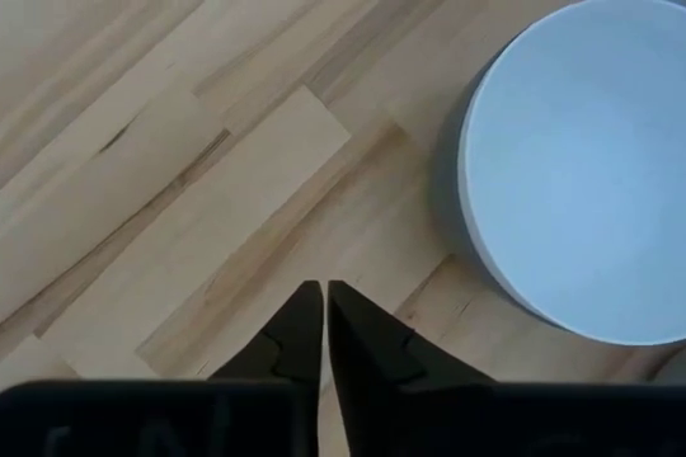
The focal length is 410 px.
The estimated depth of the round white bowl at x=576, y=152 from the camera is 7.8 inches.
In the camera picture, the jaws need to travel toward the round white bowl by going up.
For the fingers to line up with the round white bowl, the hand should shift 5.1 inches to the right.
